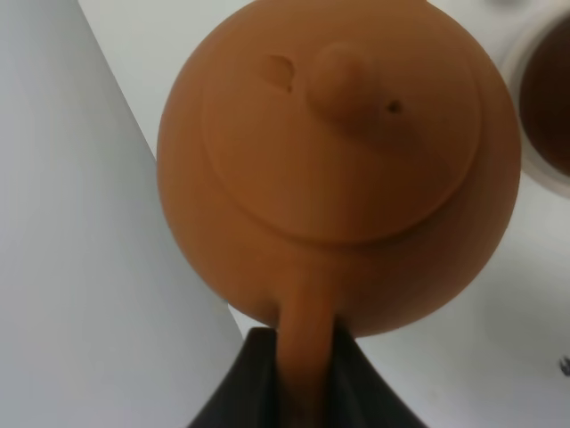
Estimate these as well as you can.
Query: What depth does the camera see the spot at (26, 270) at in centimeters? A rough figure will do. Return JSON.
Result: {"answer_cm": 34}
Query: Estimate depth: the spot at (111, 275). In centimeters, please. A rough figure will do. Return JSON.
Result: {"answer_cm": 37}
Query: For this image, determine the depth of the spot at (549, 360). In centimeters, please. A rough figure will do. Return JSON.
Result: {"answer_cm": 22}
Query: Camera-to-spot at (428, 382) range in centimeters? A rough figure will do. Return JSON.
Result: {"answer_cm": 27}
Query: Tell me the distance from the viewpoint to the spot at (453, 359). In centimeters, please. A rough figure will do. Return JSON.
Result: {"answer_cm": 25}
